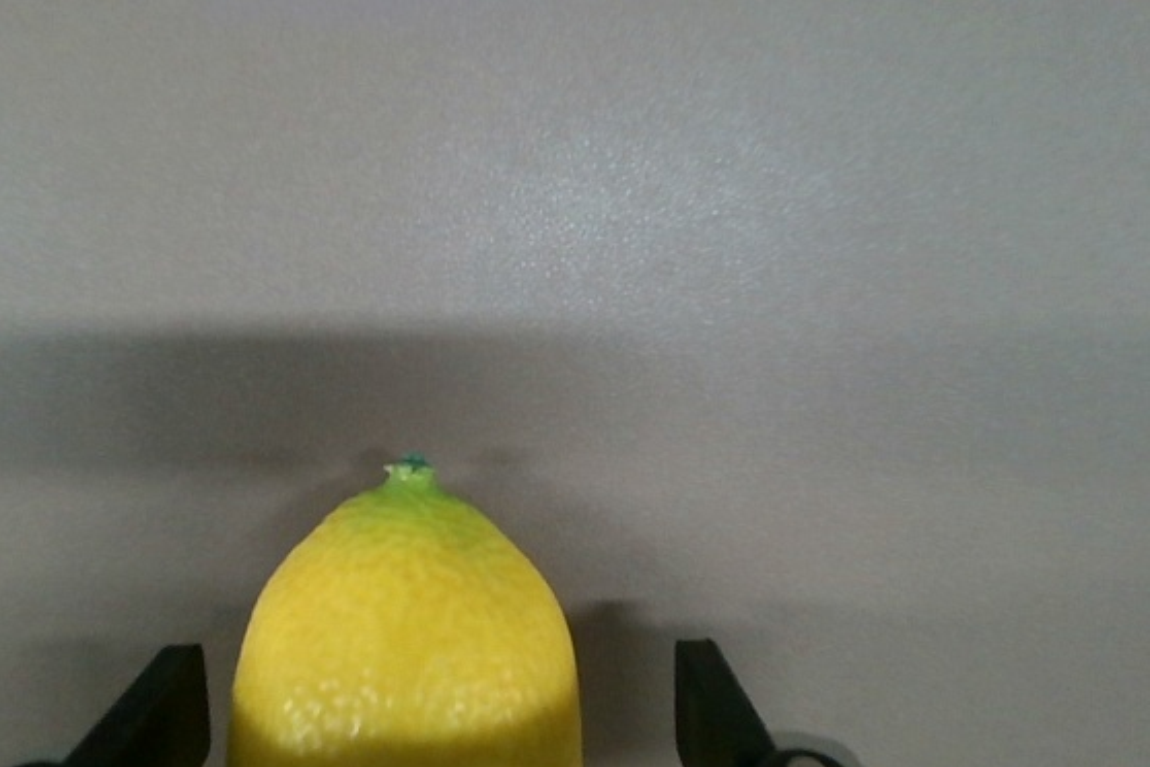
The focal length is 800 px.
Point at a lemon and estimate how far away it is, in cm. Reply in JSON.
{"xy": [404, 722], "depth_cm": 11.5}
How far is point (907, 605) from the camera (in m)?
0.166
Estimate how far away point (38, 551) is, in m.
0.161
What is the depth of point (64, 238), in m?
0.155
